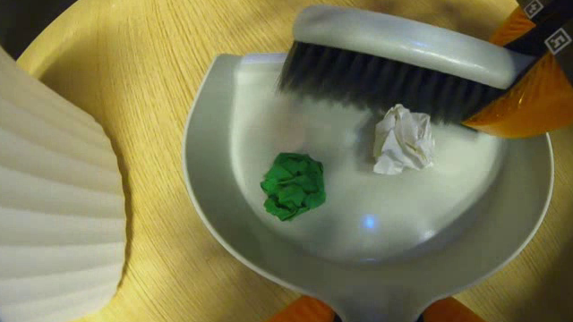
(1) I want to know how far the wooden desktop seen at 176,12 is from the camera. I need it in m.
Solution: 0.242
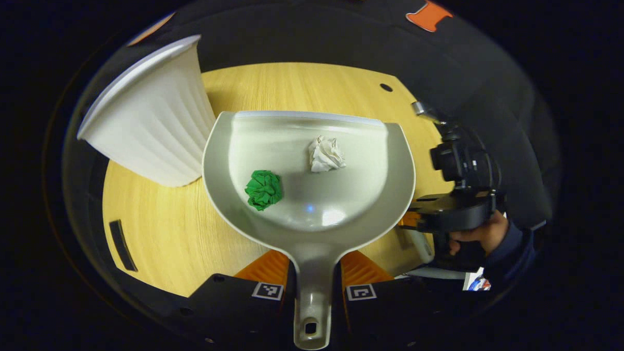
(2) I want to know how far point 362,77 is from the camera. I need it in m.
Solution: 0.408
